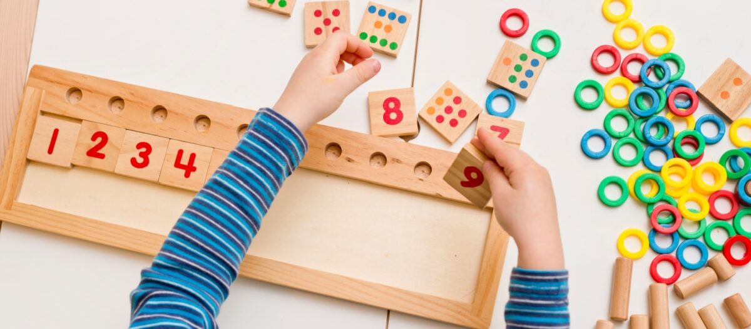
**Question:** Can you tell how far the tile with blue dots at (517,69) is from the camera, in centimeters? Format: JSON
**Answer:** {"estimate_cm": 75.5}

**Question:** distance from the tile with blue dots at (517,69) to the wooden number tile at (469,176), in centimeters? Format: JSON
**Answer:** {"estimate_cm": 13.7}

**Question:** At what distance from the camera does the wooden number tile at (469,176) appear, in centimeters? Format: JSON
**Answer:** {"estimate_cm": 67.3}

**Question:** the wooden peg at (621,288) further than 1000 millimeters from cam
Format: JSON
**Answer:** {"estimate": false}

